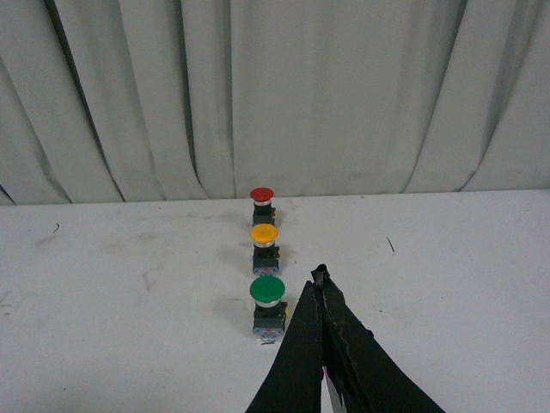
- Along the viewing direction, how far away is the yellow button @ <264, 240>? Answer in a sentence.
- It's 44.7 centimetres away.
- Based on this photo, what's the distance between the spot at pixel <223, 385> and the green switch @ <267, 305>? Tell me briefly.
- Roughly 9.7 centimetres.
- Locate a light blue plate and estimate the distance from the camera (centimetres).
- I can't see the light blue plate here.
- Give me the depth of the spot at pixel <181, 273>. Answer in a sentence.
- I'd say 50.8 centimetres.
